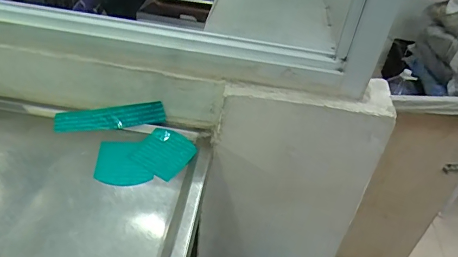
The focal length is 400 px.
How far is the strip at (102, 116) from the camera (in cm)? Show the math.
Endpoints: (53, 125), (165, 112)
Actual size: about 20.7 cm
Size in the image = sqrt((165 - 53)^2 + (125 - 112)^2) = 113 px
Depth = focal length * actual size / size in the image = 400 * 20.7 / 113 = 73.3 cm
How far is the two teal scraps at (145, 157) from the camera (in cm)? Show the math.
Endpoints: (95, 163), (197, 151)
Actual size: about 17.8 cm
Size in the image = sqrt((197 - 95)^2 + (163 - 151)^2) = 103 px
Depth = focal length * actual size / size in the image = 400 * 17.8 / 103 = 69.1 cm
